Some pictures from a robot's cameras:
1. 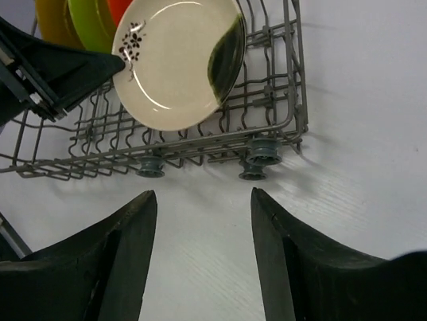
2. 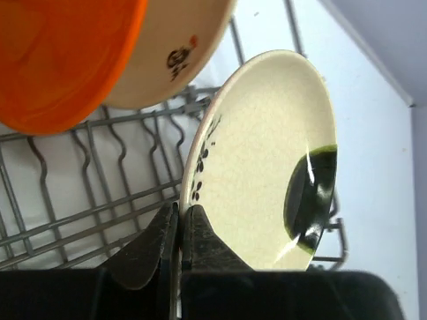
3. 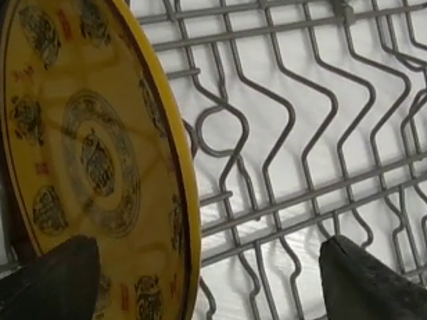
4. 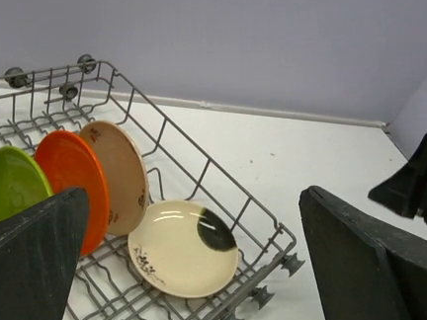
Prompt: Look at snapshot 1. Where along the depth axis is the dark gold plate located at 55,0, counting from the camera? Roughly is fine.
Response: 41 centimetres

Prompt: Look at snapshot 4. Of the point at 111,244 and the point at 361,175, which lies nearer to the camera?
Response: the point at 111,244

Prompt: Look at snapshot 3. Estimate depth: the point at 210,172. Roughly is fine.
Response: 30 centimetres

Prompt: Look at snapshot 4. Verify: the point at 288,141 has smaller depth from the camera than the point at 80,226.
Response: no

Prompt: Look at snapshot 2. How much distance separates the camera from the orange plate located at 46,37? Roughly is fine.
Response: 15 centimetres

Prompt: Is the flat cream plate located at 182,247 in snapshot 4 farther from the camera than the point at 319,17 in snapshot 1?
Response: yes

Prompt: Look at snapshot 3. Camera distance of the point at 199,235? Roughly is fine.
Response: 14 centimetres

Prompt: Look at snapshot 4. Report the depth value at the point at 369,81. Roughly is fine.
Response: 92 centimetres

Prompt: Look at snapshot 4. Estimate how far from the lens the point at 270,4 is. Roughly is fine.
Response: 71 centimetres

